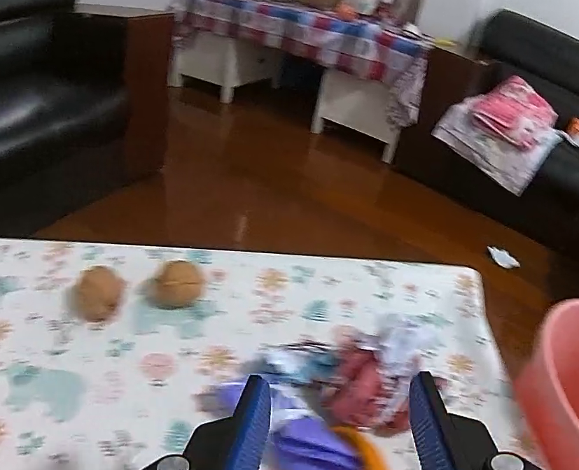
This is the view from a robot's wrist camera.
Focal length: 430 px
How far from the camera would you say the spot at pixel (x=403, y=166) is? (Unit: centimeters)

167.8

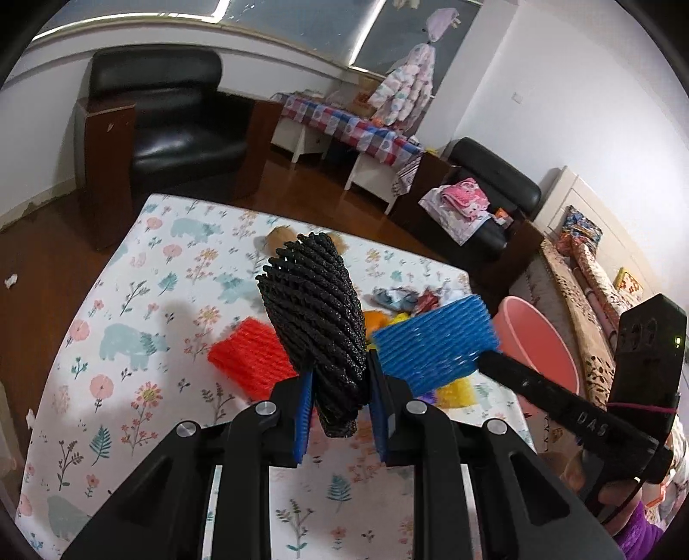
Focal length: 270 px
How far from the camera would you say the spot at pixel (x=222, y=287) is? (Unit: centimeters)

24.7

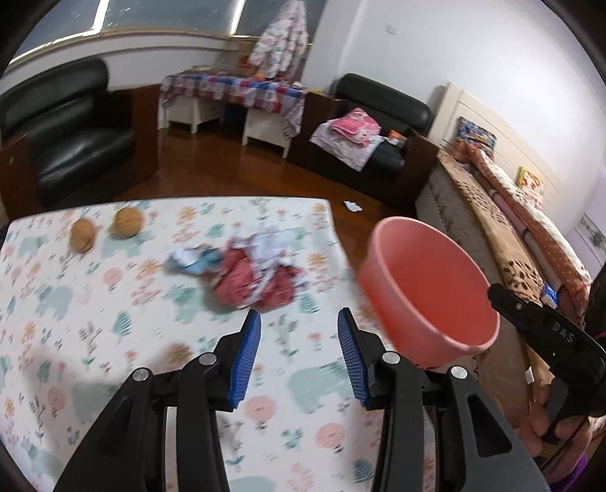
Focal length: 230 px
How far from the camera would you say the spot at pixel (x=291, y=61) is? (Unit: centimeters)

137.9

